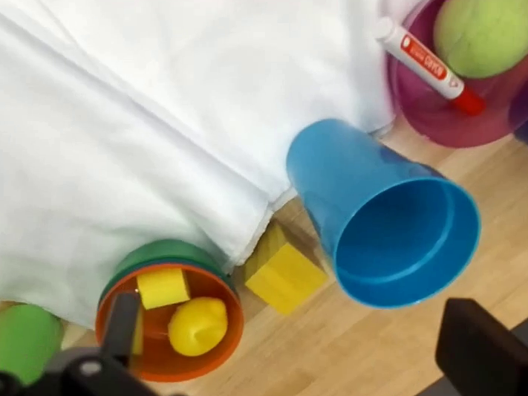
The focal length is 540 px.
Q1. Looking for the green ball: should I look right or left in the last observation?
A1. right

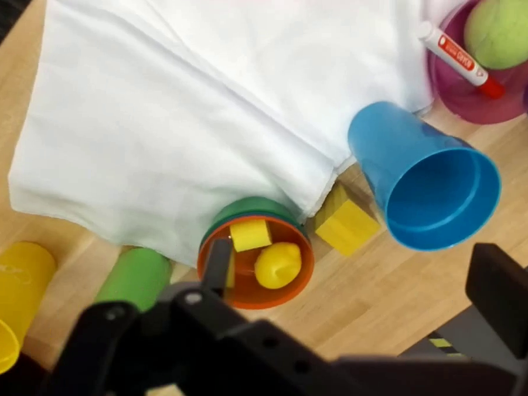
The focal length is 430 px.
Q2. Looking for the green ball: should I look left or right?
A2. right

